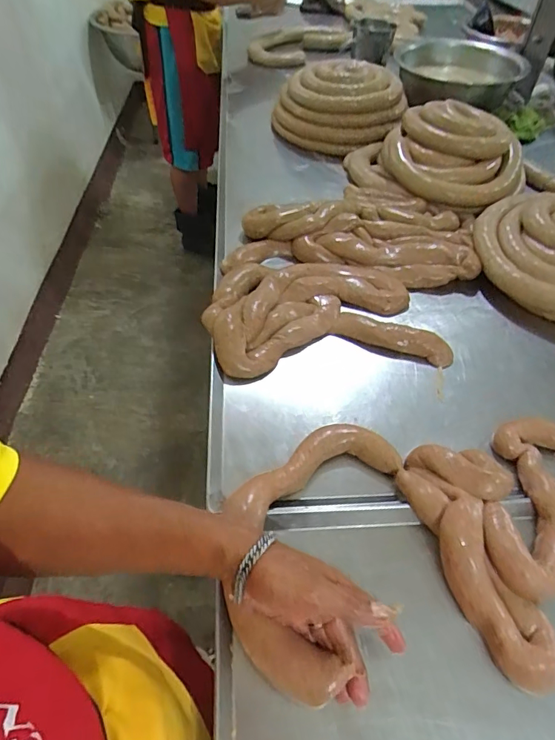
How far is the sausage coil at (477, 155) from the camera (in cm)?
86.4
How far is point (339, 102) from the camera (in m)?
0.94
